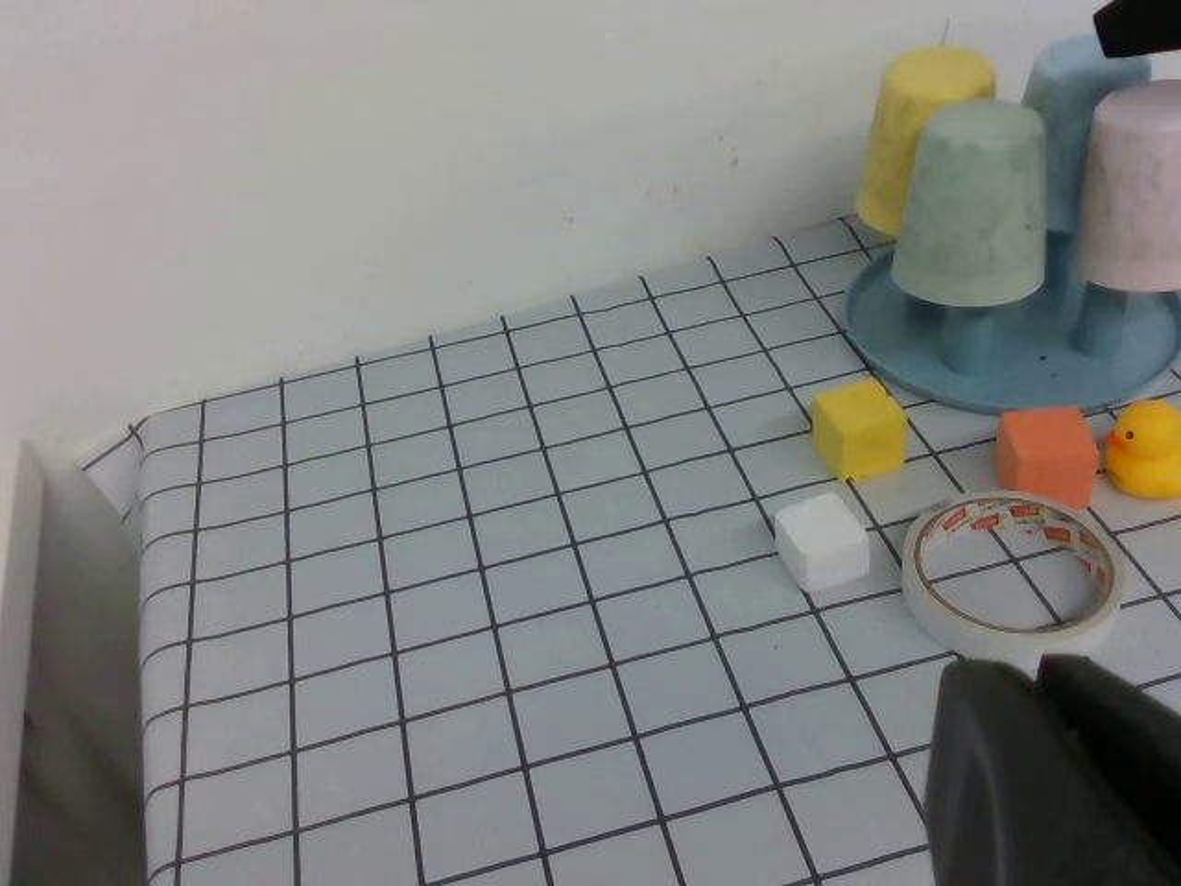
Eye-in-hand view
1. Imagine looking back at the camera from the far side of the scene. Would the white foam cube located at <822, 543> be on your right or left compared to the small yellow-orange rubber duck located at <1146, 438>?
right
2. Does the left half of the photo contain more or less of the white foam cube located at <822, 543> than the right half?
less
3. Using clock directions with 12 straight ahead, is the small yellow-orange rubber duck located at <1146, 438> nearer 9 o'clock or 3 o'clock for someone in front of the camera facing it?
9 o'clock
